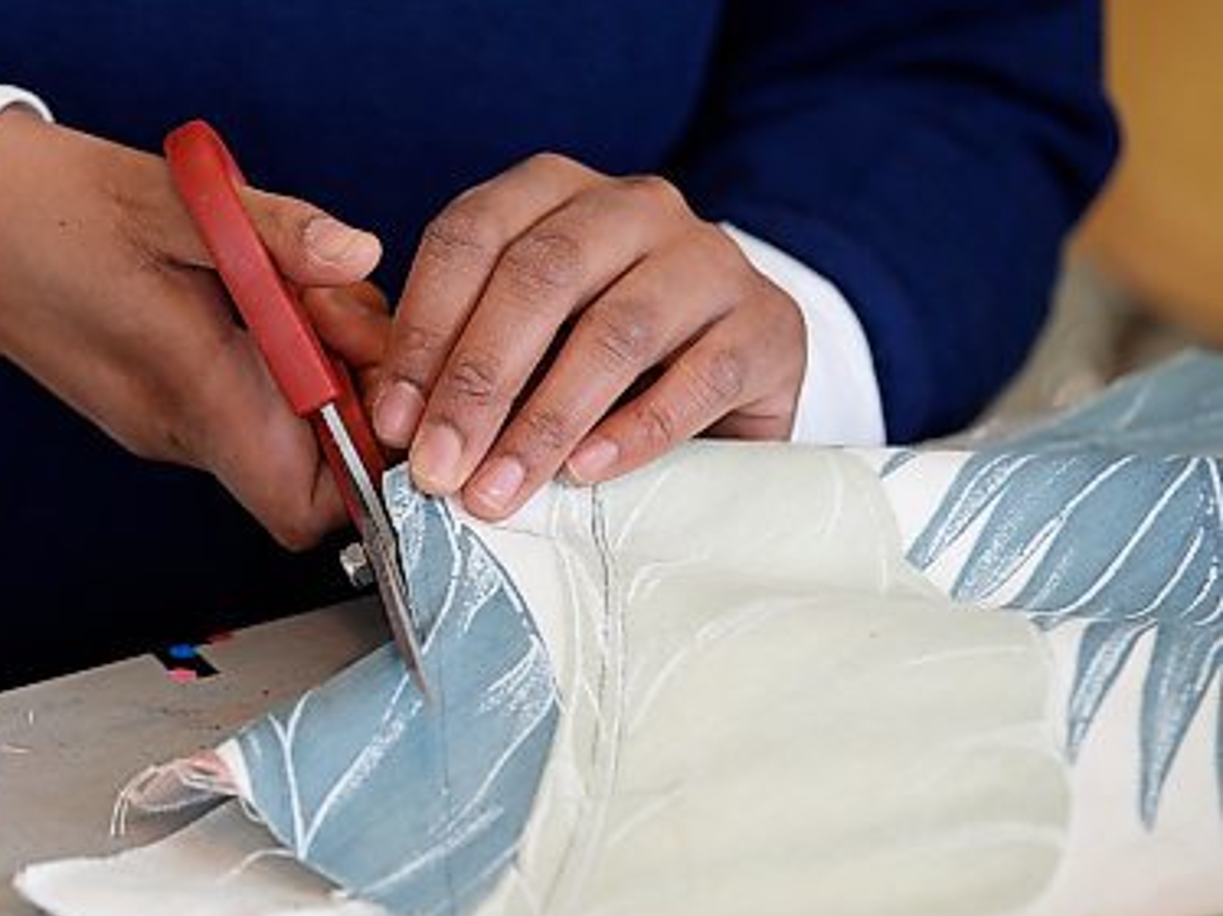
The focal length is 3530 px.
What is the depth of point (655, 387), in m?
0.995
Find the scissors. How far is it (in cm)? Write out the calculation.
Location: (295, 364)
Edges: (184, 129), (426, 691)
Apparent size = √((426 - 184)² + (691 - 129)²) = 612 px
Actual size ≈ 16.4 cm
Distance from the camera = focal length · actual size / apparent size = 3530 · 16.4 / 612 = 94.6 cm
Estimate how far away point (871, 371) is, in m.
1.211
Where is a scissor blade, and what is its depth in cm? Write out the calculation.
Location: (380, 551)
Edges: (328, 404), (426, 695)
Apparent size = √((426 - 328)² + (695 - 404)²) = 307 px
Actual size ≈ 8.2 cm
Distance from the camera = focal length · actual size / apparent size = 3530 · 8.2 / 307 = 94.3 cm
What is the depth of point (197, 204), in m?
0.950
